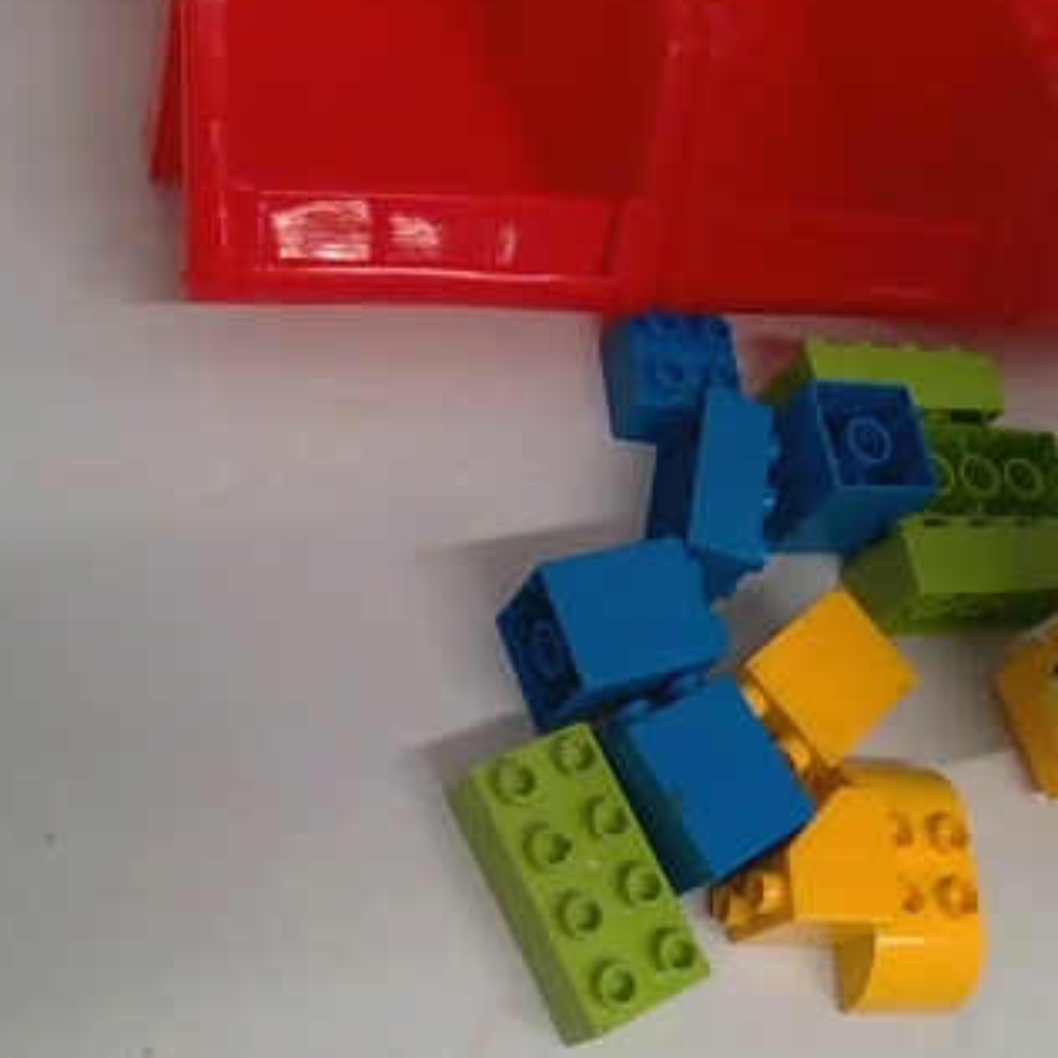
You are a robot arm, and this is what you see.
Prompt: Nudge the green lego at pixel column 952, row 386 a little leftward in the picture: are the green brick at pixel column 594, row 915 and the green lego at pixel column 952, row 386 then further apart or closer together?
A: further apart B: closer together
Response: B

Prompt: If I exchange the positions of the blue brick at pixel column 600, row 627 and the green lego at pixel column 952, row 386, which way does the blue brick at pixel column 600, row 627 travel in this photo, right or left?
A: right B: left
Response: A

